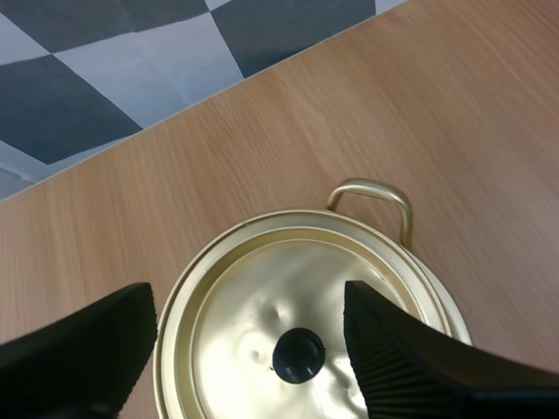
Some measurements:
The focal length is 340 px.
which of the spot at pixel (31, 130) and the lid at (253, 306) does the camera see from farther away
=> The spot at pixel (31, 130)
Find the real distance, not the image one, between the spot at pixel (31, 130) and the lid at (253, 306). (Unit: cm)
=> 38.2 cm
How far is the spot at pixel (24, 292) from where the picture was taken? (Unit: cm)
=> 34.0 cm
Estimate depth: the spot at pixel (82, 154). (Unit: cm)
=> 47.1 cm
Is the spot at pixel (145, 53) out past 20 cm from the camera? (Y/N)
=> Y
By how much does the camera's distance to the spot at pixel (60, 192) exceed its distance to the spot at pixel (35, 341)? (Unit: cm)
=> 30.0 cm
